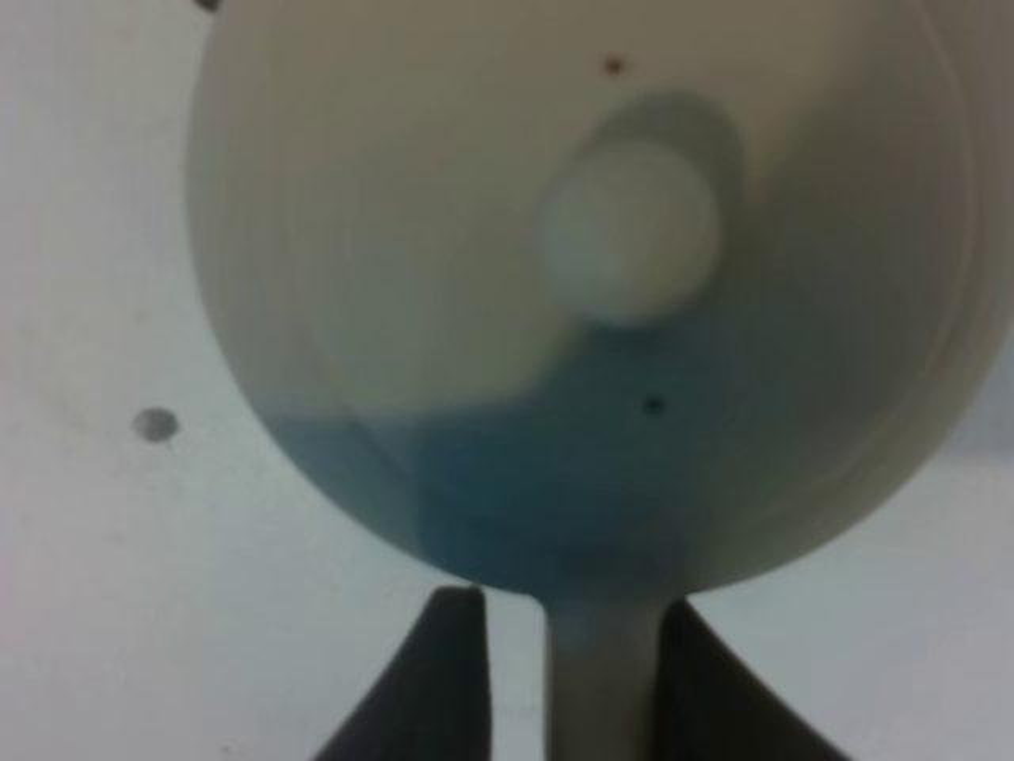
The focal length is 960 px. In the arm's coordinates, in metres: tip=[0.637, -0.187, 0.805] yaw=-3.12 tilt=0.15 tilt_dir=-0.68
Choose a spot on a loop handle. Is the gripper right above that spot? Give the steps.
Loop handle: at (602, 698)
Where the gripper would land: (546, 491)
Error right in the image ≈ 0.009 m
Error up in the image ≈ 0.001 m
Image right, in the arm's axes = (cos(yaw), sin(yaw)) = (cos(-3.12), sin(-3.12)) = (-1.000, -0.022)
Image up, in the arm's axes = (-sin(yaw), cos(yaw)) = (0.022, -1.000)
Move = error right × image right + error up × image up = 0.009 × (-1.000, -0.022) + 0.001 × (0.022, -1.000) = (-0.009, -0.001) m
Target = tip + move = (0.637, -0.187) + (-0.009, -0.001) = (0.628, -0.188) m
Distance to move = √((-0.009)² + (-0.001)²) = 0.009 m
Lined up (within 0.02 m)? 0.009 < 0.02, so yes
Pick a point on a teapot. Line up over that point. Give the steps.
Teapot: at (476, 238)
Where the gripper would land: (546, 491)
Error right in the image ≈ -0.012 m
Error up in the image ≈ 0.041 m
Image right, in the arm's axes = (cos(yaw), sin(yaw)) = (cos(-3.12), sin(-3.12)) = (-1.000, -0.022)
Image up, in the arm's axes = (-sin(yaw), cos(yaw)) = (0.022, -1.000)
Move = error right × image right + error up × image up = -0.012 × (-1.000, -0.022) + 0.041 × (0.022, -1.000) = (0.013, -0.041) m
Target = tip + move = (0.637, -0.187) + (0.013, -0.041) = (0.650, -0.228) m
Distance to move = √(0.013² + (-0.041)²) = 0.043 m
Lined up to begin with (within 0.02 m)? 0.043 ≥ 0.02, so no
